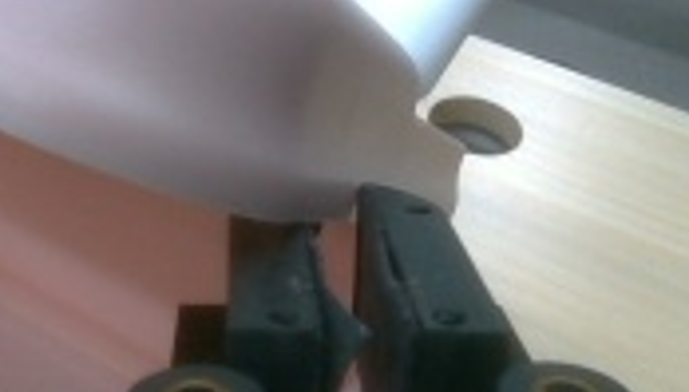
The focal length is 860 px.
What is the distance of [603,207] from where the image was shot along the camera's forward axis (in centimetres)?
43.4

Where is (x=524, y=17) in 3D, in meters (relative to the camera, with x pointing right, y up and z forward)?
(0.373, 0.376, 1.868)

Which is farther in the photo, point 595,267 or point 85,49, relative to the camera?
point 595,267

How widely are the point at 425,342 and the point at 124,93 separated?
3.7cm

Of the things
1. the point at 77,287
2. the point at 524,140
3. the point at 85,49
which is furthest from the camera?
the point at 524,140

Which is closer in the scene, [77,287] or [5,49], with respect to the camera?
[5,49]

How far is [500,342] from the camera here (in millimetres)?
77

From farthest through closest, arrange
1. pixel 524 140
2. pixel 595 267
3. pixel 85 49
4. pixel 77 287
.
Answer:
pixel 524 140 > pixel 595 267 > pixel 77 287 > pixel 85 49

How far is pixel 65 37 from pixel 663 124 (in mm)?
461

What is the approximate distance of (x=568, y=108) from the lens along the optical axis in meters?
0.49

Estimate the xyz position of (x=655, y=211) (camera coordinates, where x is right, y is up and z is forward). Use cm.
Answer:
(15.0, -0.8, 43.8)

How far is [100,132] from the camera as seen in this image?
0.08 meters

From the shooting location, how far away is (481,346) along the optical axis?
77mm

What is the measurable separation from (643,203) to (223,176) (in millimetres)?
386

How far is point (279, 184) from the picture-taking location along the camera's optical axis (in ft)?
0.31

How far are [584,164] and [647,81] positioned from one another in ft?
4.57

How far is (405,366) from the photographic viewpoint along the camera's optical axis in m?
0.08

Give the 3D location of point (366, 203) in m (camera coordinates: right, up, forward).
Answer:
(0.002, -0.001, 0.105)

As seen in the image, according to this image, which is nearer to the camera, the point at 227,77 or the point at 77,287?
the point at 227,77

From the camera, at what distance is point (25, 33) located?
82 mm

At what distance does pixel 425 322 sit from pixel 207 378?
0.064 feet

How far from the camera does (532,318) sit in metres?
0.37

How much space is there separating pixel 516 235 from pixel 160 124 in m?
0.34
